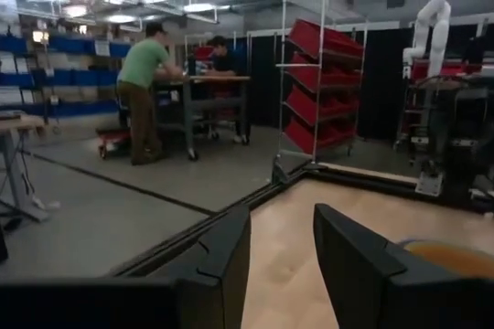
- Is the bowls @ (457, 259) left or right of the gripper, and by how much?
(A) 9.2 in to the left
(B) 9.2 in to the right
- B
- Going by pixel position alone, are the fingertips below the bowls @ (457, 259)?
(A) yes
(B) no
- B
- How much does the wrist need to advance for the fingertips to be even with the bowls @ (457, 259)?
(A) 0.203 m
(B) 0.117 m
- A
